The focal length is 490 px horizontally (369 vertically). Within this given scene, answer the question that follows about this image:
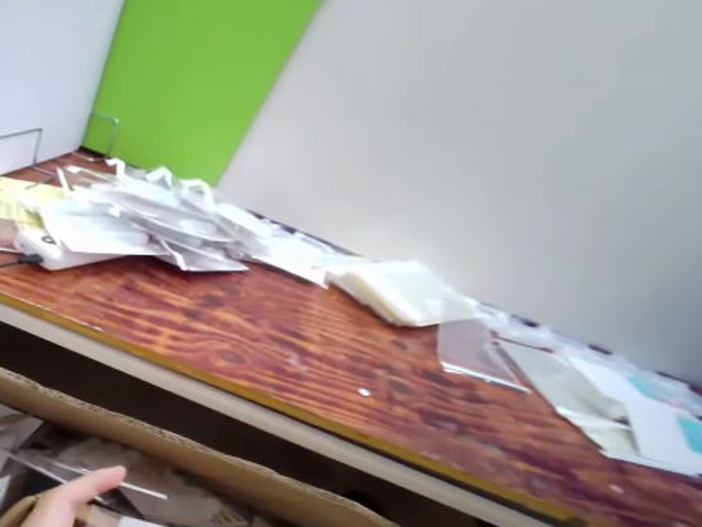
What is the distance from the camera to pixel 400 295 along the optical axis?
0.742 m

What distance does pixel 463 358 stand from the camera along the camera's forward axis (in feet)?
2.497

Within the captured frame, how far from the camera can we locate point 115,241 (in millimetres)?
495

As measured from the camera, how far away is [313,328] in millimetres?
615

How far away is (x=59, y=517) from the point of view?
0.535 feet

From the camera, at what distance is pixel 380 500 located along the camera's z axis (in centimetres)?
140.9

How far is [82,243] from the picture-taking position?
457 millimetres

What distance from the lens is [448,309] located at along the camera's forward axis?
0.792 m

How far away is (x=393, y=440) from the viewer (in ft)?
1.551

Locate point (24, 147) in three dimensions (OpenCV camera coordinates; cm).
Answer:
(-42.6, -23.7, 62.9)

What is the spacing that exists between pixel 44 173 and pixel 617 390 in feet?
2.812

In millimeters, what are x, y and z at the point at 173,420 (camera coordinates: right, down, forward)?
(-405, 533, 1201)

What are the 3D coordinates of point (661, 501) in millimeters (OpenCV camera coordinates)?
(274, 307, 613)
